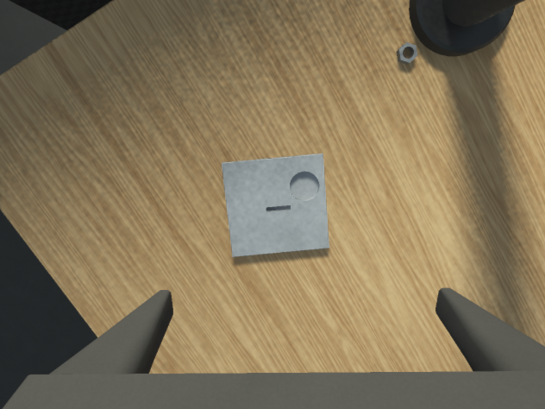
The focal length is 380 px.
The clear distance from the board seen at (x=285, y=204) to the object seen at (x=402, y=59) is 11.2 cm.
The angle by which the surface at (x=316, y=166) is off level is 0 degrees.
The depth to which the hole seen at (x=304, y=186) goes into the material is 0.7 cm.
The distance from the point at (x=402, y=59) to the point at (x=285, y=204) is 17.5 cm.
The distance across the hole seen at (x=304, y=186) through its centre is 2.9 cm.
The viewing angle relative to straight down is 11 degrees.
